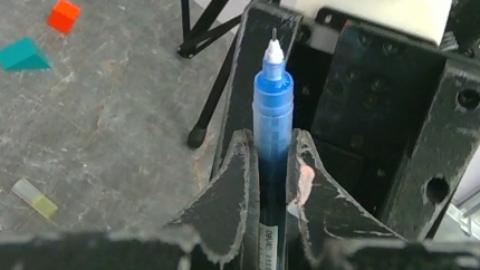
**Question:** Which side edge of the frame is the teal block at x=19, y=57 closest to: right or left?
[A] left
[B] right
**Answer:** A

**Question:** When the gripper slides sideways to push the teal block at x=19, y=57, which side of the gripper leads, left or right, from the camera's view?
[A] right
[B] left
**Answer:** B

